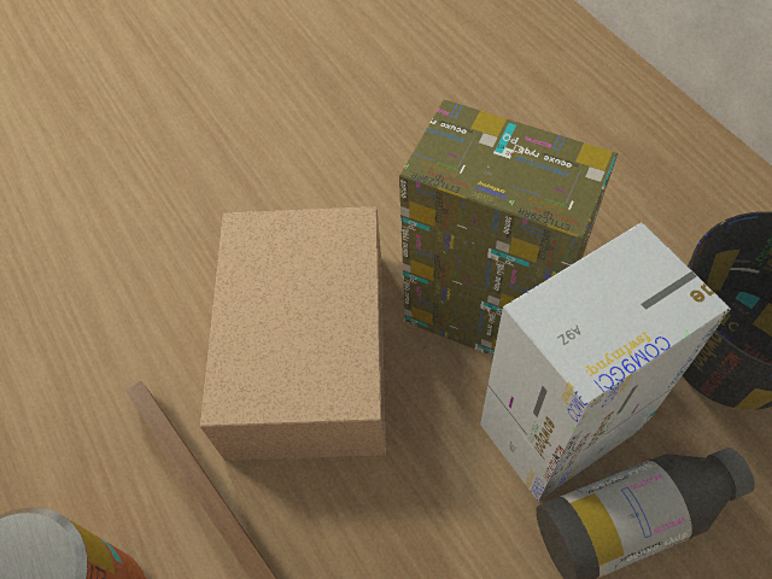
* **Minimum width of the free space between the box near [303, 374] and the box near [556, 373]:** 0.067 m
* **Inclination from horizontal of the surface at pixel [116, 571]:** 90°
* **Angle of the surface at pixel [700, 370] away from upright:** 8°
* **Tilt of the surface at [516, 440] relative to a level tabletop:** 90°
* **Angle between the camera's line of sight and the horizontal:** 60°
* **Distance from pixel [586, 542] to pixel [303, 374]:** 0.197 m
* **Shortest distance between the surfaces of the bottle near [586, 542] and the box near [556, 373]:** 0.007 m
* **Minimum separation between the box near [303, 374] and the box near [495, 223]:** 0.017 m
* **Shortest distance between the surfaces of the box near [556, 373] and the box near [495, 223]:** 0.007 m
